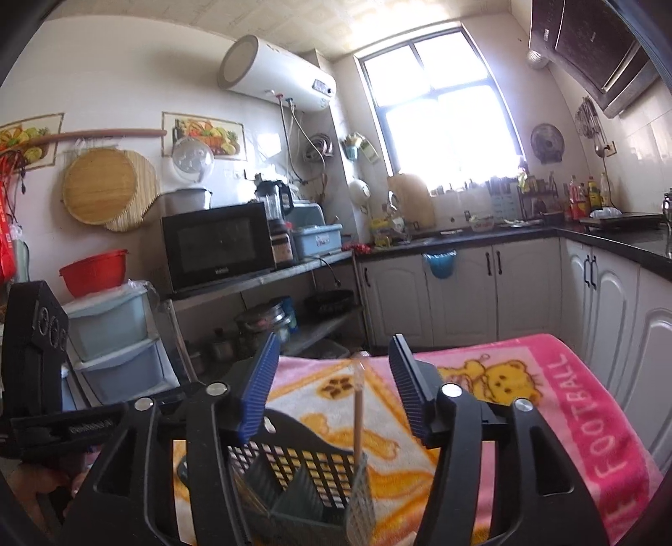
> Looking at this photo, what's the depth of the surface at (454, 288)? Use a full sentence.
From the viewpoint of this photo, the surface at (454, 288) is 133.4 centimeters away.
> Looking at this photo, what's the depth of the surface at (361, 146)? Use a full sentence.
From the viewpoint of this photo, the surface at (361, 146) is 194.6 centimeters away.
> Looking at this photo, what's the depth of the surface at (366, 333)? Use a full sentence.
From the viewpoint of this photo, the surface at (366, 333) is 165.6 centimeters away.
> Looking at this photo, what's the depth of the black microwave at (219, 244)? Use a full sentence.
From the viewpoint of this photo, the black microwave at (219, 244) is 81.5 centimeters away.
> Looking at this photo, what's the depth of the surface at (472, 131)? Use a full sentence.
From the viewpoint of this photo, the surface at (472, 131) is 157.4 centimeters away.
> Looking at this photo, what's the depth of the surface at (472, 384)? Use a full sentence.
From the viewpoint of this photo, the surface at (472, 384) is 37.8 centimeters away.
